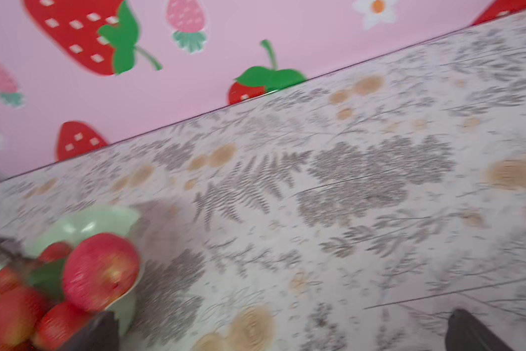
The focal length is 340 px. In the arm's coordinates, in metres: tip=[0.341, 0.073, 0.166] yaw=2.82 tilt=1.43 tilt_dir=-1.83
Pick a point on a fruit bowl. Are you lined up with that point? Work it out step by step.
Fruit bowl: pixel (97, 219)
Going straight down, the gripper lands: below the image
Gap right in the image ≈ -0.278 m
Gap up in the image ≈ 0.224 m
Image right, in the arm's axes = (cos(yaw), sin(yaw)) = (cos(2.82), sin(2.82)) = (-0.949, 0.316)
Image up, in the arm's axes = (-sin(yaw), cos(yaw)) = (-0.316, -0.949)
Move = gap right × image right + gap up × image up = -0.278 × (-0.949, 0.316) + 0.224 × (-0.316, -0.949) = (0.193, -0.300) m
New position = tip + move = (0.341, 0.073) + (0.193, -0.300) = (0.534, -0.227) m
Length of the move = √(0.193² + (-0.300)²) = 0.357 m
Lined up (within 0.02 m)? 0.357 ≥ 0.02, so no
